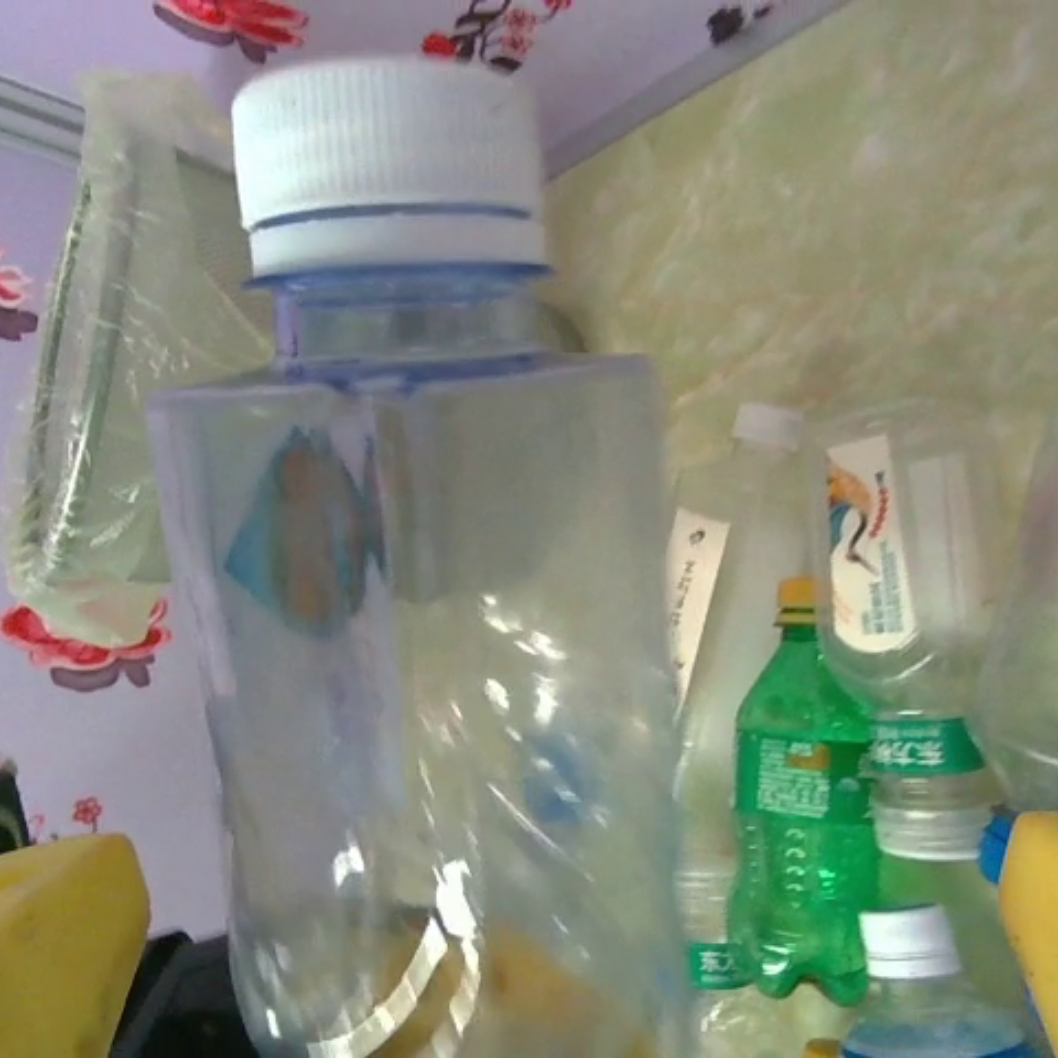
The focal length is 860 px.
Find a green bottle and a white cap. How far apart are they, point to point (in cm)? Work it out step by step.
Green bottle: at (805, 880), depth ≈ 32.2 cm
White cap: at (909, 942), depth ≈ 29.4 cm
Difference across the image ≈ 3.0 cm
Depth difference = 32.2 - 29.4 = 2.8 cm
Total distance = √(difference across the image² + depth difference²) = √(3.0² + 2.8²) = 4.1 cm
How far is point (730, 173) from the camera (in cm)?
47.3
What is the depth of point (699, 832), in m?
0.378
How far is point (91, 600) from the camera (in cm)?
46.5
